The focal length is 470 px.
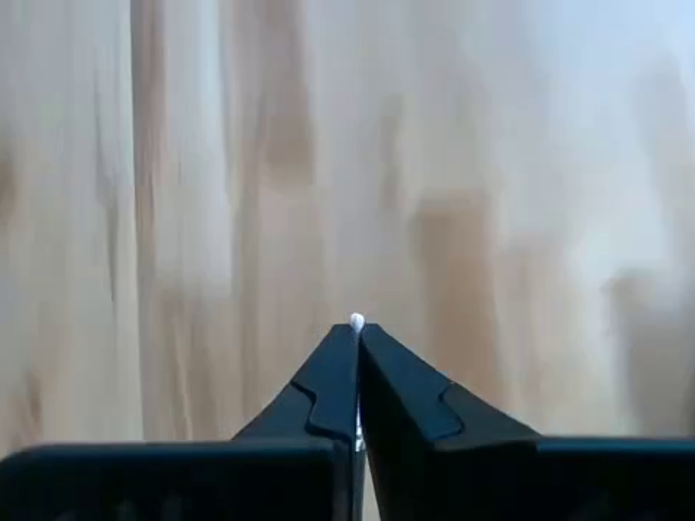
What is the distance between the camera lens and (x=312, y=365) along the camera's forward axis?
0.081 meters

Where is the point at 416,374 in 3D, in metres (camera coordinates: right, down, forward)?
(0.011, 0.019, 0.078)

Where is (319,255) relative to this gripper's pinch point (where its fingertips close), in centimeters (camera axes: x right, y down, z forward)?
(-1.7, -2.1, 11.0)

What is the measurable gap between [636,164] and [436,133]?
0.341 feet

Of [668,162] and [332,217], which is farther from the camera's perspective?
[668,162]

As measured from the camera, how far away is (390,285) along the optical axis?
8.70 inches

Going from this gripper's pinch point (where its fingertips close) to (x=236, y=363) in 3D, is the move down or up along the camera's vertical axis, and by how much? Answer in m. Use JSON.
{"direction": "down", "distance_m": 0.028}

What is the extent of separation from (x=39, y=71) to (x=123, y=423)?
173 millimetres

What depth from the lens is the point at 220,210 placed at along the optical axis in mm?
217

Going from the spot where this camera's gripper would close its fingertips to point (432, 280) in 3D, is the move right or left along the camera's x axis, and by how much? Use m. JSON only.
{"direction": "right", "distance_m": 0.036}

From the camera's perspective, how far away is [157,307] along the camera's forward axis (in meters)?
0.206

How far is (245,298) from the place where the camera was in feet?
0.696

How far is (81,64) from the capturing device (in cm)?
22.0

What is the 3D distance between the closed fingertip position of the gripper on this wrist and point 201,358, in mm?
121

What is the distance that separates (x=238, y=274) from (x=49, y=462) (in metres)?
0.184

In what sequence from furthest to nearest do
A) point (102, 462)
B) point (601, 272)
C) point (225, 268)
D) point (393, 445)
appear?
1. point (601, 272)
2. point (225, 268)
3. point (393, 445)
4. point (102, 462)

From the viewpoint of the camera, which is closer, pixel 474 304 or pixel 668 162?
pixel 474 304

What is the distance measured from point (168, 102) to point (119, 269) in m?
0.085

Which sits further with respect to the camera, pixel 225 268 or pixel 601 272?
pixel 601 272

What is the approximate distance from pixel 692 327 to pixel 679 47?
0.149 m

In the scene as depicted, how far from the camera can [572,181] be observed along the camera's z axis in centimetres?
24.0

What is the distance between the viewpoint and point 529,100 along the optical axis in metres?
0.244

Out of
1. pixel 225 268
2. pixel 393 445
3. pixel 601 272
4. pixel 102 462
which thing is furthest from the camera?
pixel 601 272

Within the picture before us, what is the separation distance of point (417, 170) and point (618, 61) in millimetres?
127

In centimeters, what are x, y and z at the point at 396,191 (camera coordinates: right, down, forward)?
(2.3, -3.3, 22.9)

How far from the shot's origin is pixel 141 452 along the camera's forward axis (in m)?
0.033

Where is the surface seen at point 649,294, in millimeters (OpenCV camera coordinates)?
(146, 17, 235)
